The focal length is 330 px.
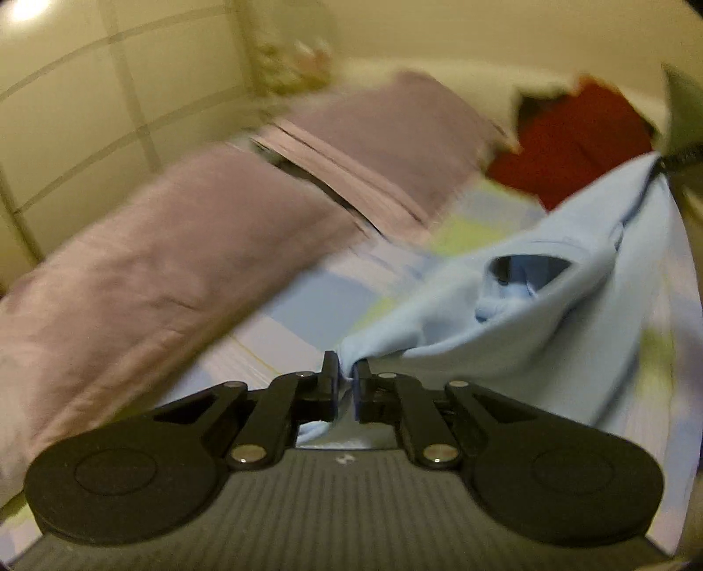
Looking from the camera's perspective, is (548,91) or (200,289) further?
(548,91)

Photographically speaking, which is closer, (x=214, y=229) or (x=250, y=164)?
(x=214, y=229)

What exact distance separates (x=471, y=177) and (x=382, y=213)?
31.8cm

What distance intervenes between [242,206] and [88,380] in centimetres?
38.7

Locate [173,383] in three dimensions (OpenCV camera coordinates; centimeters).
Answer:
(-28.1, 15.0, 45.4)

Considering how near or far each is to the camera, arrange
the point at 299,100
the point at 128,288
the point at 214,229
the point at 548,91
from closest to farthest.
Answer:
the point at 128,288 < the point at 214,229 < the point at 548,91 < the point at 299,100

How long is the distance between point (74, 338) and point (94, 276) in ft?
0.37

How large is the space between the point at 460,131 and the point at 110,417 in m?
1.07

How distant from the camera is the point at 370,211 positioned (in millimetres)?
679

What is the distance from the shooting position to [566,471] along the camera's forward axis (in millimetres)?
46

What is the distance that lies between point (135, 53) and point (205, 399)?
224.4cm

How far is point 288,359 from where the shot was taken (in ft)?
1.55

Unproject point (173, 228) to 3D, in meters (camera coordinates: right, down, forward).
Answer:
(-0.302, -0.105, 0.498)

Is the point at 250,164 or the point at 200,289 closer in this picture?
the point at 200,289

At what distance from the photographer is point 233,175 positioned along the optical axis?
0.59 m

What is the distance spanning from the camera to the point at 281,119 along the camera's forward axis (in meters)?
0.73

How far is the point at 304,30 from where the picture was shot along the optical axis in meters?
1.47

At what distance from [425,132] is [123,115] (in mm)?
1770

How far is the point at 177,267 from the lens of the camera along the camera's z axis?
462 millimetres

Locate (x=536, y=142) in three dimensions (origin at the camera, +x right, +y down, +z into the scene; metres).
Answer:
(0.505, -0.397, 0.707)

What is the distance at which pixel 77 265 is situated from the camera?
17.42 inches

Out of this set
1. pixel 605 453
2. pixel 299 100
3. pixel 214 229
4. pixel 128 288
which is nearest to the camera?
pixel 605 453

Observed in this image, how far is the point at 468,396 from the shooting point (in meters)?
0.09
